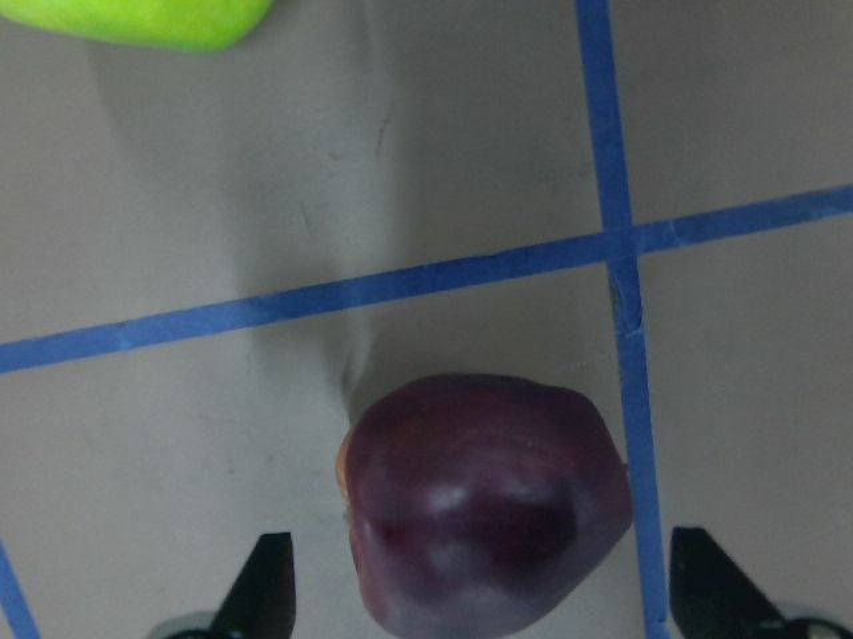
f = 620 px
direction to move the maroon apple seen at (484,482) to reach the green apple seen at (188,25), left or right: left
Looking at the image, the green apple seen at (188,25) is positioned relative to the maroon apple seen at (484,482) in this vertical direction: up.
